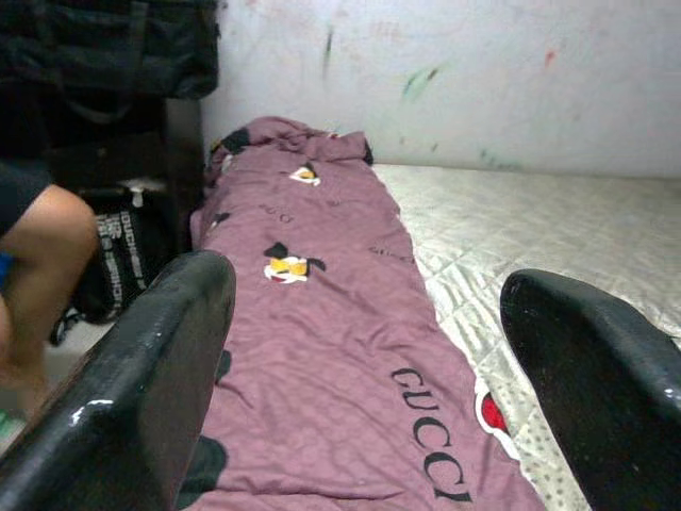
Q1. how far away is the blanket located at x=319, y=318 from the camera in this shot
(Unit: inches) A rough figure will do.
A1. 27 in

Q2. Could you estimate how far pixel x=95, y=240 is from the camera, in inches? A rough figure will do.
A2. 31 in

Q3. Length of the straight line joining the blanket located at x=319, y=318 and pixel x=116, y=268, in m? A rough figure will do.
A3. 0.75 m

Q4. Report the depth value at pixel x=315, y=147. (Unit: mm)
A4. 1355 mm

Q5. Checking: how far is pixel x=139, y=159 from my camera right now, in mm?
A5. 1070 mm

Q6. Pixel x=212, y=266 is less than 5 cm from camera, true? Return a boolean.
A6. false

